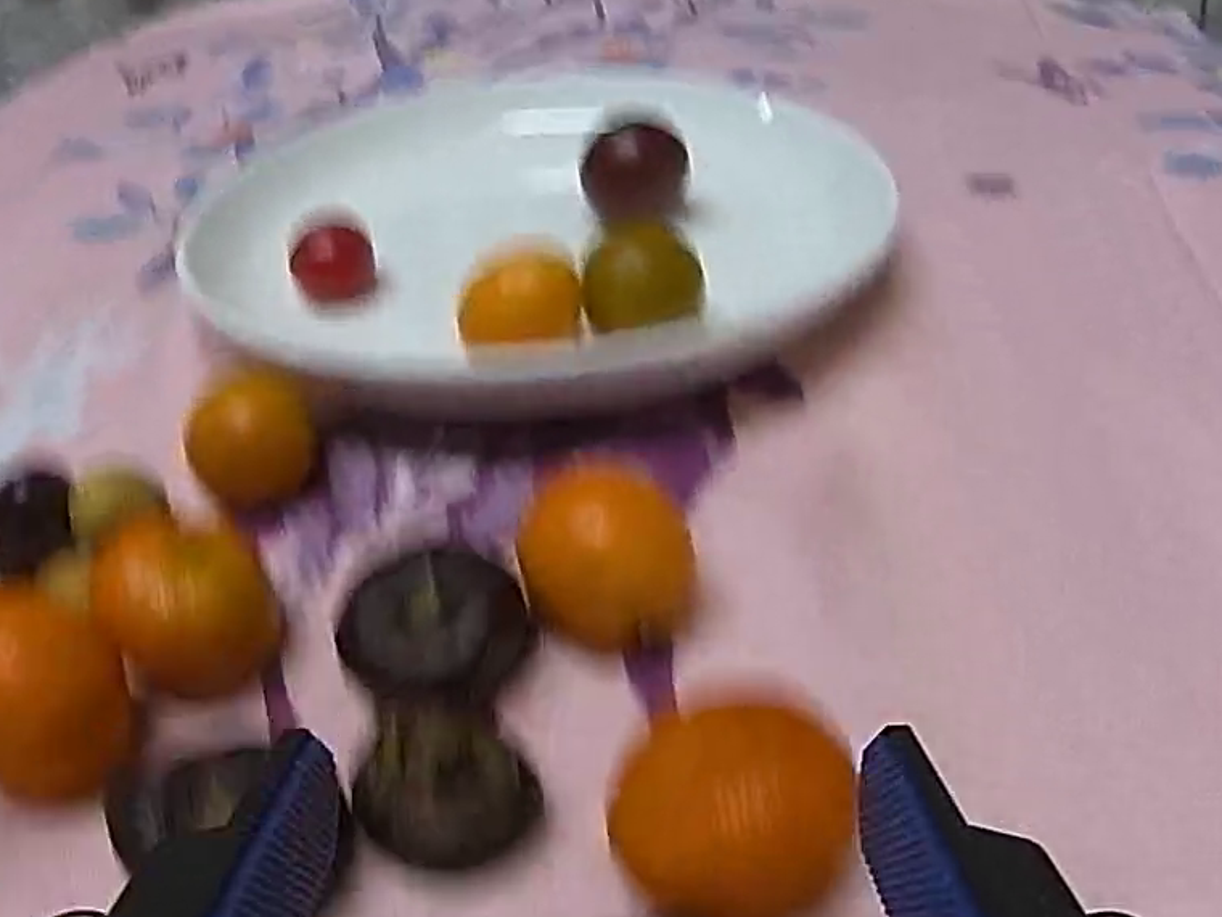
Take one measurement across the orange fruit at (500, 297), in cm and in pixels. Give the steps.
True size ~ 3.6 cm
Endpoints: (456, 301), (581, 291)
Apparent size = sqrt((581 - 456)**2 + (301 - 291)**2) = 125 px
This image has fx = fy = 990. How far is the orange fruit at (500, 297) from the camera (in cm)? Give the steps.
Depth = focal length * true size / apparent size = 990 * 3.6 / 125 = 28.5 cm
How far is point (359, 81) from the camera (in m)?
0.551
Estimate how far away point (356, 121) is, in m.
0.414
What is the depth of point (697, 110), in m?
0.414
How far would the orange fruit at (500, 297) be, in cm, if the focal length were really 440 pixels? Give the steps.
Depth = focal length * true size / apparent size = 440 * 3.6 / 125 = 12.7 cm
